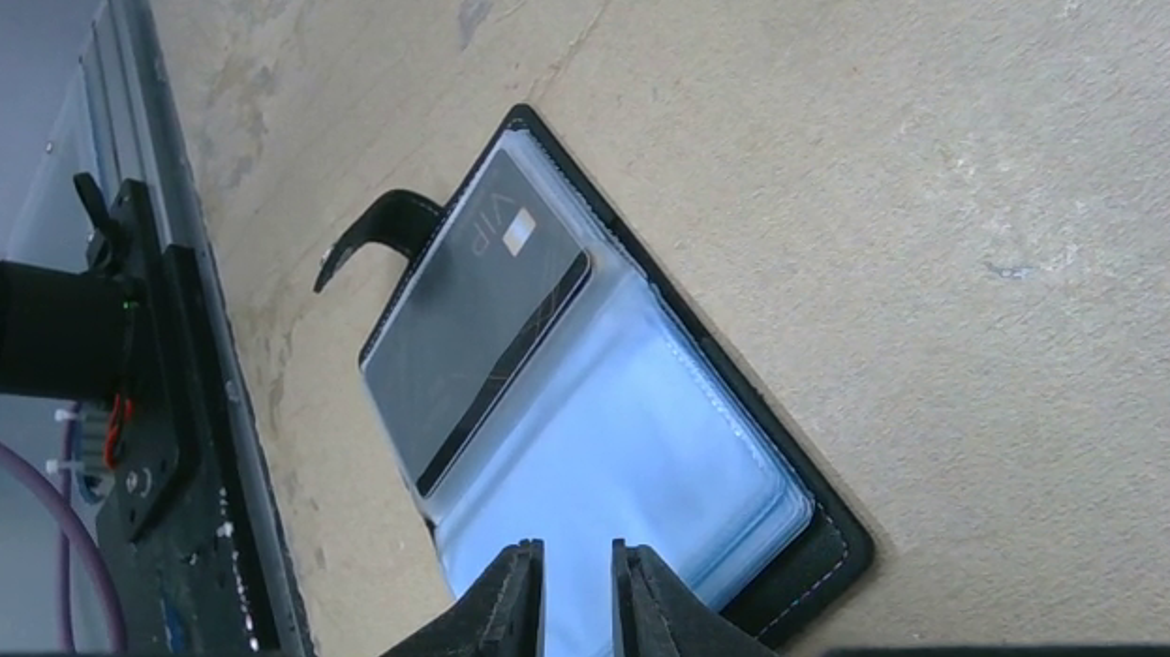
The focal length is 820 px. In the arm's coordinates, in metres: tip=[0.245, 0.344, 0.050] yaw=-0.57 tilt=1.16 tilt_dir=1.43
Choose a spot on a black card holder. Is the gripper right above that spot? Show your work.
Black card holder: pixel (825, 560)
Where the gripper would land: (680, 523)
Offset right in the picture: about 0.030 m
Offset up in the picture: about -0.007 m
Picture right, in the arm's axes = (cos(yaw), sin(yaw)) = (cos(-0.57), sin(-0.57)) = (0.842, -0.540)
Picture up, in the arm's axes = (-sin(yaw), cos(yaw)) = (0.540, 0.842)
Move = offset right * picture right + offset up * picture up = 0.030 * (0.842, -0.540) + (-0.007) * (0.540, 0.842) = (0.021, -0.022) m
Target = tip + move = (0.245, 0.344) + (0.021, -0.022) = (0.266, 0.322) m
Distance to move = sqrt(0.021^2 + (-0.022)^2) = 0.030 m
Lined up (within 0.02 m)? 0.030 >= 0.02, so no
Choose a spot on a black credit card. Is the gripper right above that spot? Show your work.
Black credit card: pixel (500, 278)
Where the gripper would land: (680, 523)
Offset right in the picture: about -0.056 m
Offset up in the picture: about 0.064 m
Picture right, in the arm's axes = (cos(yaw), sin(yaw)) = (cos(-0.57), sin(-0.57)) = (0.842, -0.540)
Picture up, in the arm's axes = (-sin(yaw), cos(yaw)) = (0.540, 0.842)
Move = offset right * picture right + offset up * picture up = -0.056 * (0.842, -0.540) + 0.064 * (0.540, 0.842) = (-0.013, 0.084) m
Target = tip + move = (0.245, 0.344) + (-0.013, 0.084) = (0.232, 0.428) m
Distance to move = sqrt((-0.013)^2 + 0.084^2) = 0.085 m
Lined up (within 0.02 m)? 0.085 >= 0.02, so no
